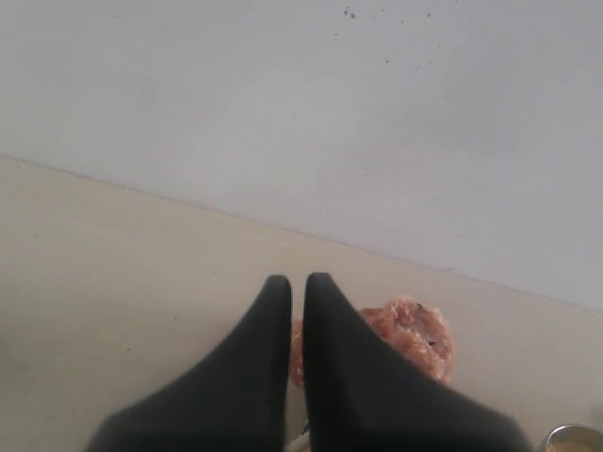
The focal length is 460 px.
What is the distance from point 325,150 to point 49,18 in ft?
1.28

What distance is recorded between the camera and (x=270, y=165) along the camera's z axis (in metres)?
0.68

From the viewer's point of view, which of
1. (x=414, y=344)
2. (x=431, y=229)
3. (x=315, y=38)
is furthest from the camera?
(x=431, y=229)

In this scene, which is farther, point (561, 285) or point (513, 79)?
point (561, 285)

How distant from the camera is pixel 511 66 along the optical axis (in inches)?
23.80

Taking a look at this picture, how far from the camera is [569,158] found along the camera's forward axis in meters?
0.67

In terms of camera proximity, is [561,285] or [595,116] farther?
[561,285]

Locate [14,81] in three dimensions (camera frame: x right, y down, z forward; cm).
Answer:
(-37.7, -16.3, 61.9)

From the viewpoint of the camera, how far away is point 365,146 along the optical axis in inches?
26.17

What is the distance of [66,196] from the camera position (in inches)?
25.02

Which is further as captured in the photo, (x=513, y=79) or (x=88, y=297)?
(x=513, y=79)

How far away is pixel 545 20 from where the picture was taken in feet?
1.88

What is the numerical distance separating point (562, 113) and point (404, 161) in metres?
0.22

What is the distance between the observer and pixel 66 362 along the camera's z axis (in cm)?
40.9

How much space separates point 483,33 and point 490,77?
59 millimetres

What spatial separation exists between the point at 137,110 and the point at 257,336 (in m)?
0.61

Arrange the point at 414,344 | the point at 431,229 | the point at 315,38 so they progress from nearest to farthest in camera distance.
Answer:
the point at 414,344 → the point at 315,38 → the point at 431,229

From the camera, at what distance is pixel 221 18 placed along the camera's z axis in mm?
578

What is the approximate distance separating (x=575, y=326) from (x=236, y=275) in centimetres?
55.4

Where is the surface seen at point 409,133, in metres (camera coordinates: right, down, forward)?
(0.154, -0.101, 0.653)

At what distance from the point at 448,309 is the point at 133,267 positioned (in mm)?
438

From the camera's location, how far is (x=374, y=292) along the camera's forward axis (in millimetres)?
660

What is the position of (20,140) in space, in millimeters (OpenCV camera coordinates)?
(-393, -90, 659)
